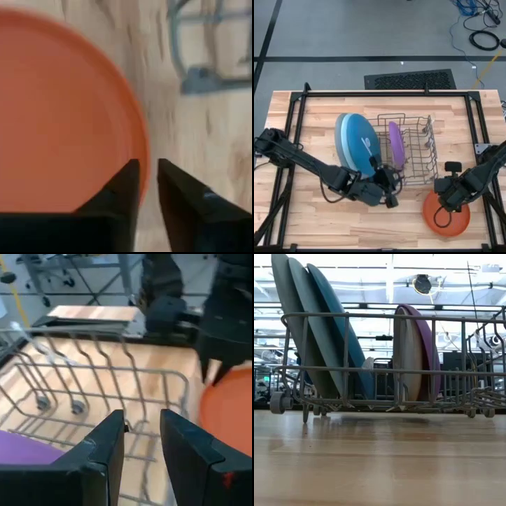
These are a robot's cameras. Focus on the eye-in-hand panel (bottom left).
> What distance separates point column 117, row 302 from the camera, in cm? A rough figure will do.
247 centimetres
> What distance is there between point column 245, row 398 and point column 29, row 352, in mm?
528 millimetres
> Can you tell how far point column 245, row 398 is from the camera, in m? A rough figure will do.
0.38 metres
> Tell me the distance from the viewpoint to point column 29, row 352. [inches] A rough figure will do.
24 inches
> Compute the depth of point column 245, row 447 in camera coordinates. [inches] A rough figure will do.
13 inches
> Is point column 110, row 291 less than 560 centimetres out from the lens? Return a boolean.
true
